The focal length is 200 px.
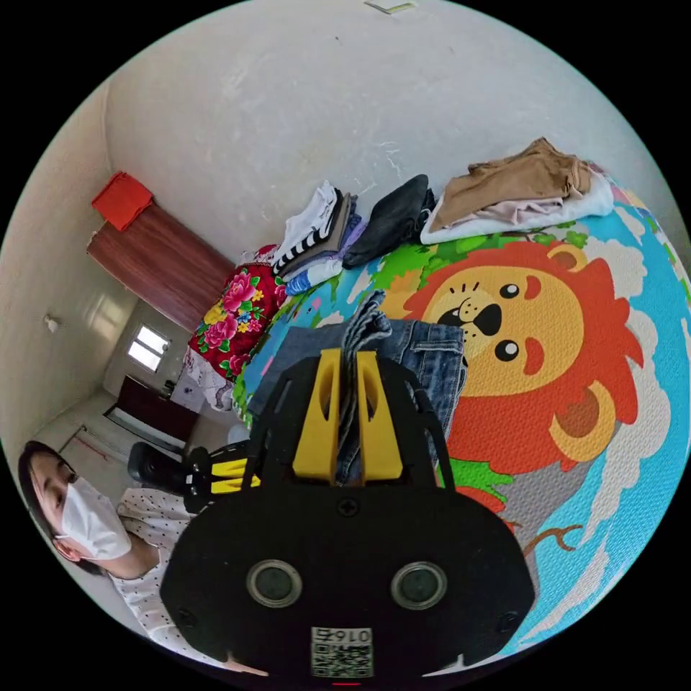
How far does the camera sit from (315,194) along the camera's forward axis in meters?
0.868

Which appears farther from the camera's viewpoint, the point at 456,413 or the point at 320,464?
the point at 456,413

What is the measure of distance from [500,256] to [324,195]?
0.874 metres

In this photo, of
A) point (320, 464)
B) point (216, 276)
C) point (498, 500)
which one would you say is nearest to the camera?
point (320, 464)

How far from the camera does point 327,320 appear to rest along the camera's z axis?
73.5cm

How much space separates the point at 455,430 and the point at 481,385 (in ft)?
0.253

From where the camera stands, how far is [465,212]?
41.0cm

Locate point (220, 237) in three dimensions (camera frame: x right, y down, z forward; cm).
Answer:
(-122.9, -110.7, 154.1)

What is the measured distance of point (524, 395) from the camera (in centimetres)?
20.7

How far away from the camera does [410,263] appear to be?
0.561 meters

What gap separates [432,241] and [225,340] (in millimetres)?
1225

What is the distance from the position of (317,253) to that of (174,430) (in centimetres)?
602.5

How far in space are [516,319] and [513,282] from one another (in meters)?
0.092

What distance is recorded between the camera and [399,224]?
21.71 inches

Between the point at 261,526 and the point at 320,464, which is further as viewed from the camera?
the point at 320,464

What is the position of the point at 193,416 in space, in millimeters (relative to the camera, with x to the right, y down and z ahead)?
(-4140, 1686, 4375)

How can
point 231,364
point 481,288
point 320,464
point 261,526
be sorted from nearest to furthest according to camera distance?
point 261,526 → point 320,464 → point 481,288 → point 231,364

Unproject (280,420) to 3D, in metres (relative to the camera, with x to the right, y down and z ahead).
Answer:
(-0.027, 0.026, 0.075)

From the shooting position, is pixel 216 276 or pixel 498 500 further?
pixel 216 276

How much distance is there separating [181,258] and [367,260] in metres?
2.006

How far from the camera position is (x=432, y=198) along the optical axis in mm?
627

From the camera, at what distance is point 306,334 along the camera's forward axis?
2.172 ft

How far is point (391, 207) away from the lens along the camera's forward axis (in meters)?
0.697
